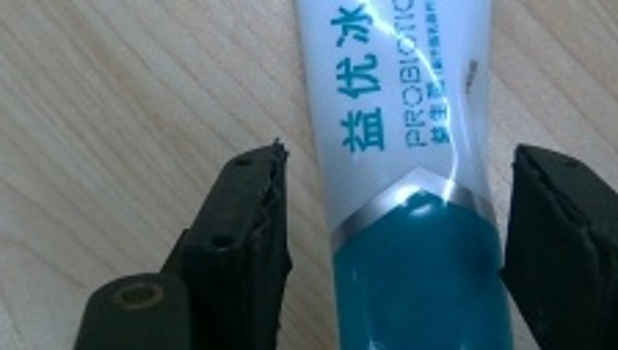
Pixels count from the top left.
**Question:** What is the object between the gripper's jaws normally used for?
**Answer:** It looks like a tube of toothpaste, which is used for cleaning teeth.

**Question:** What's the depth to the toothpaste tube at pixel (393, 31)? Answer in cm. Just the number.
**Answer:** 11.0

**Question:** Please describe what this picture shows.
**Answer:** A white and teal tube with Chinese writing and the word "PROBIOTIC" on it lies between the two black jaws of a gripper, over a light wood-grain surface.

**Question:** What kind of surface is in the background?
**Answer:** It is a light surface with a wood-grain pattern.

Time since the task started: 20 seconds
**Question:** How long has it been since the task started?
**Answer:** It has been 20 seconds since the task started.

